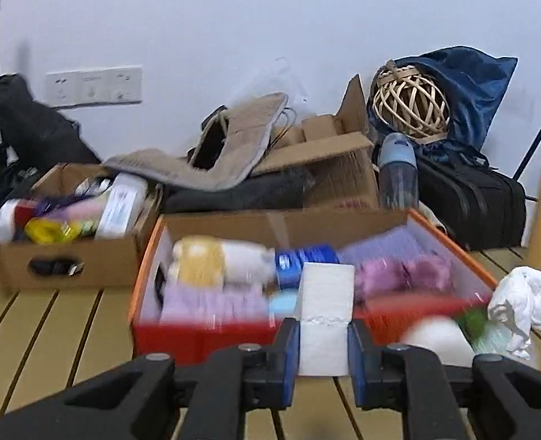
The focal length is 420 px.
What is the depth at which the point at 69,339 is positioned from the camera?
39.0cm

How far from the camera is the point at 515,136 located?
1166 millimetres

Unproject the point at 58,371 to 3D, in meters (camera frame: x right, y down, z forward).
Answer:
(-0.201, 0.138, 0.341)

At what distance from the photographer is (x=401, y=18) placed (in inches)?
39.33

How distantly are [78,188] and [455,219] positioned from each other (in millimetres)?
639

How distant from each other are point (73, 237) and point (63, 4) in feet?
2.450

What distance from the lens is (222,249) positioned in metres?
0.475

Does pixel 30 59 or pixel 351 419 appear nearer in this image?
pixel 351 419

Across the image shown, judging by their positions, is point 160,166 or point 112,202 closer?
point 112,202

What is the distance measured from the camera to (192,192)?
0.604 m

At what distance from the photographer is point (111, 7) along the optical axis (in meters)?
0.894

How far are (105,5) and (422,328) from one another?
3.264 ft

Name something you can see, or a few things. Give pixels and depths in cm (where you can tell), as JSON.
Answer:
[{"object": "white foam block", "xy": [325, 318], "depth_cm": 14.2}, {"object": "white foam cylinder", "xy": [436, 343]}, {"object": "crumpled white tissue wad", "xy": [521, 306], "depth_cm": 15.3}]

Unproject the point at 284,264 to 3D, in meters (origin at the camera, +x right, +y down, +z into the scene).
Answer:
(0.016, 0.052, 0.485)

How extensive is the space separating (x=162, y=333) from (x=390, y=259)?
249mm

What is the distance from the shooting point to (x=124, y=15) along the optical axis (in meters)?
0.908

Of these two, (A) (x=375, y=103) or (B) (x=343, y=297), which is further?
(A) (x=375, y=103)

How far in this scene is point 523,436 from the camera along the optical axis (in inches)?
2.14
